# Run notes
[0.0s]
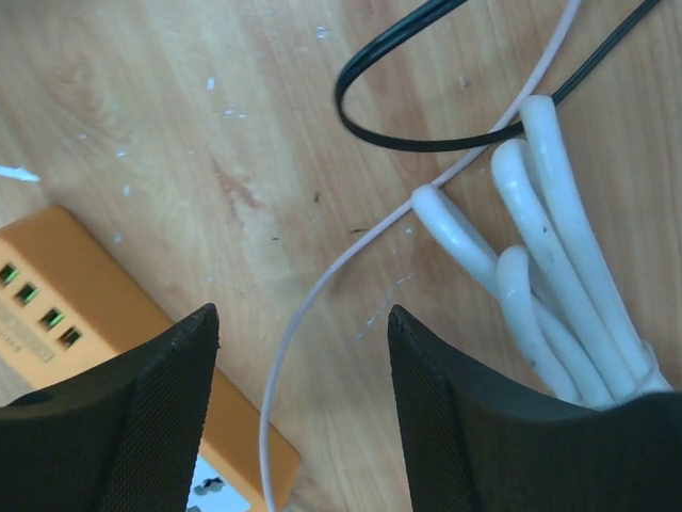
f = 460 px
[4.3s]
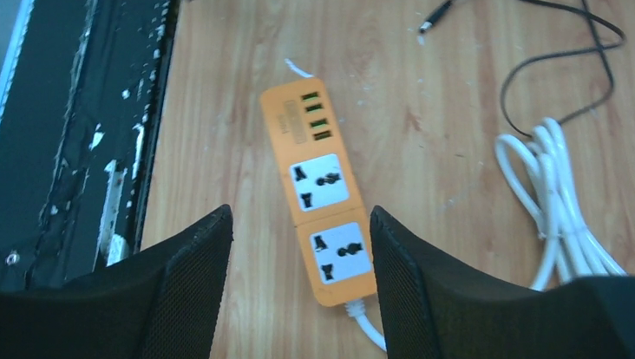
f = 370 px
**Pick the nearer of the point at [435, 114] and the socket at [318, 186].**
The socket at [318, 186].

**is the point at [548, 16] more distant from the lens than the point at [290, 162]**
Yes.

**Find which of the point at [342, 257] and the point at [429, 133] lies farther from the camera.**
The point at [429, 133].

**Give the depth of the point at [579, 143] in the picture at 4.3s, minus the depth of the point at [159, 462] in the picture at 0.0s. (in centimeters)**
21 centimetres.

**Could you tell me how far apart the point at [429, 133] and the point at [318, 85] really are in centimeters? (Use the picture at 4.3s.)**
10 centimetres.

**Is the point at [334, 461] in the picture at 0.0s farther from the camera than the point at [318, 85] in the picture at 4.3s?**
No.

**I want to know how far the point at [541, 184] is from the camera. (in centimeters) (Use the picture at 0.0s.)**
11 centimetres.

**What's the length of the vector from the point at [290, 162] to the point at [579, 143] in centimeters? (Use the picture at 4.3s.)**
23 centimetres.

